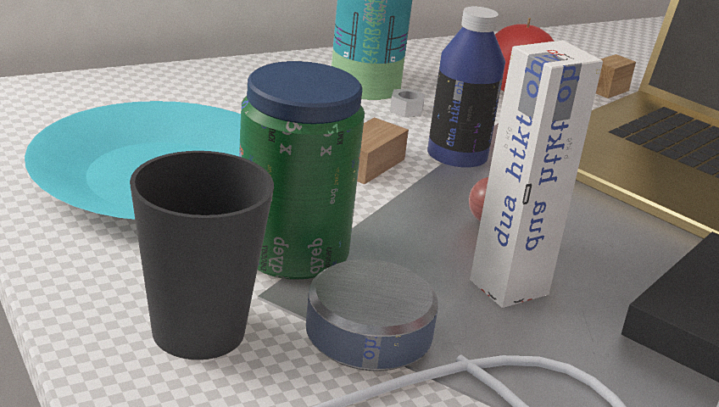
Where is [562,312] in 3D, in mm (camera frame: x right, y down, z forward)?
(145, 78, 705)

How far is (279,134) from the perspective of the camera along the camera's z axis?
2.126 ft

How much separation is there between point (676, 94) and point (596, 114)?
111 mm

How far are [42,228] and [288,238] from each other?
19.6 cm

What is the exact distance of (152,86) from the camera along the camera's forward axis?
99.1 centimetres

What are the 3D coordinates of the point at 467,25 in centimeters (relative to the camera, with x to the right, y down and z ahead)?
(9.3, -15.4, 85.0)

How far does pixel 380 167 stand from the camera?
2.842ft

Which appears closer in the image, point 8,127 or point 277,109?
point 277,109

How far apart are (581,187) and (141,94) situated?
0.433m

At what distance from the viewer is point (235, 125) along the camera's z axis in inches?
34.94

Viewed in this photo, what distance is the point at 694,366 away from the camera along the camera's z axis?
25.91 inches

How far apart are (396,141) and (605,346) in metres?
0.287

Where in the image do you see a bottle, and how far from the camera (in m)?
(467,92), 0.861 m

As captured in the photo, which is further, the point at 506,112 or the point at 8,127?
the point at 8,127

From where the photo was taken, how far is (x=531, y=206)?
2.184 feet

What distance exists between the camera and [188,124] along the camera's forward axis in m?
0.892

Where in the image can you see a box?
[533,169]

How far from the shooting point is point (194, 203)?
25.21 inches

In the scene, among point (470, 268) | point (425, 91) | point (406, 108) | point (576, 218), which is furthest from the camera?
point (425, 91)
